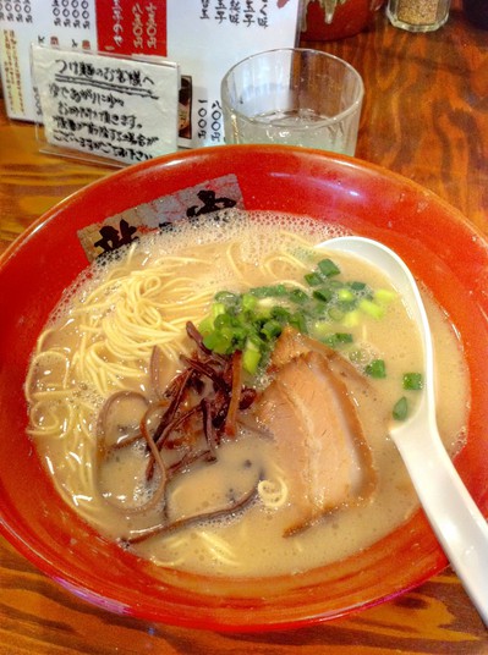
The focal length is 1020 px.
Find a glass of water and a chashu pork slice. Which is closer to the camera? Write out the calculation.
Glass of water: pixel (294, 100), depth ≈ 60.1 cm
Chashu pork slice: pixel (316, 439), depth ≈ 45.2 cm
Depths: 45.2 < 60.1
Closer: chashu pork slice
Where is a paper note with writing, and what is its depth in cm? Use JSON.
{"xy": [108, 103], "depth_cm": 56.6}
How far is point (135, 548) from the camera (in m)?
0.426
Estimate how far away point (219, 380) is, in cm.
46.6
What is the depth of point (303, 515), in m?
0.435
